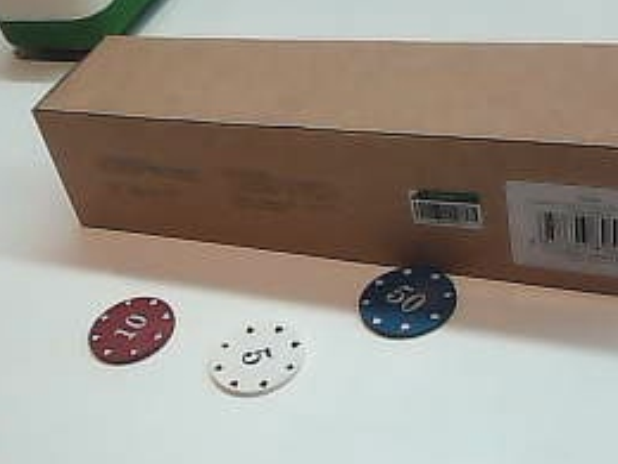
(1) Please tell me the depth of the blue chip at (x=407, y=301) as seen from the camera.
Solution: It's roughly 42.9 cm from the lens.
(2) What would you say the width of the blue chip at (x=407, y=301) is?
Solution: 3.9 cm wide.
(3) what depth is the white chip at (x=255, y=360) at
Solution: It's roughly 42.8 cm from the lens.
(4) Estimate depth: the red chip at (x=129, y=331).
Solution: It's roughly 46.2 cm from the lens.
(5) The white chip at (x=255, y=360) less wide than 5 cm? Return a boolean.
Solution: true
(6) distance from camera to the rectangular box at (x=391, y=160)?
Solution: Maybe 41.0 cm.
